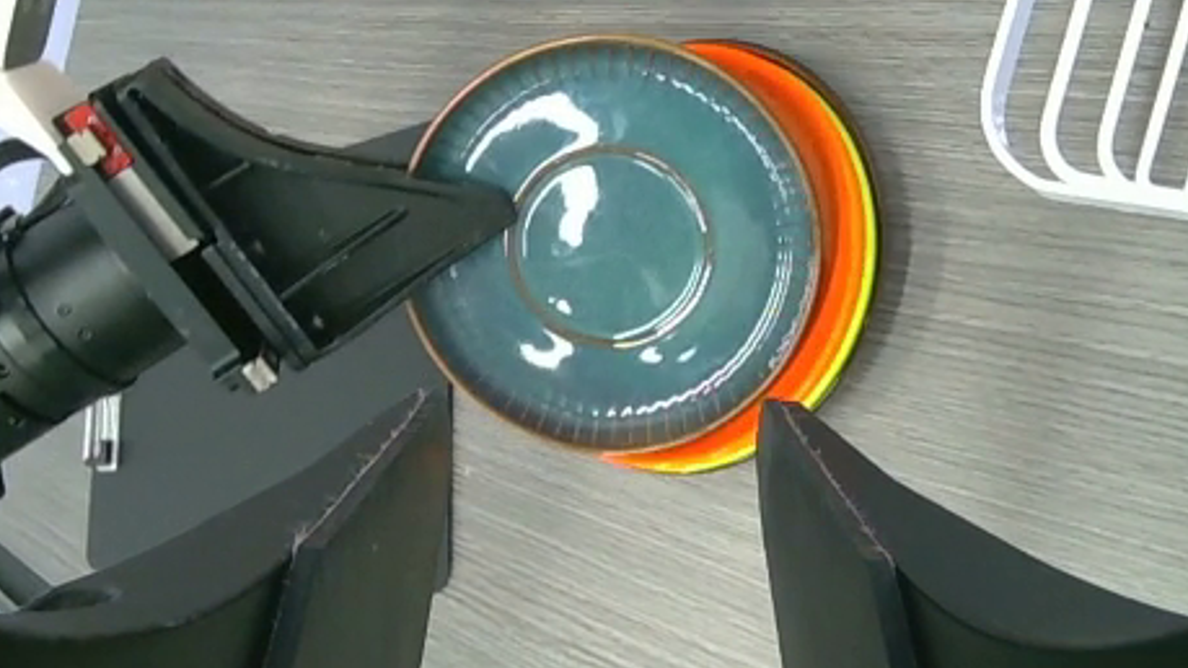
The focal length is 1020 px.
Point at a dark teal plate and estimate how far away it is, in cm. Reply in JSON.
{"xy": [645, 296], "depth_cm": 32.6}
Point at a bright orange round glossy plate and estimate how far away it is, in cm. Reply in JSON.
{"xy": [847, 200], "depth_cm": 32.4}
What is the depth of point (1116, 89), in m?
0.304
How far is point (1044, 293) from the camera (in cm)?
31.1
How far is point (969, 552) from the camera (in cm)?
8.7
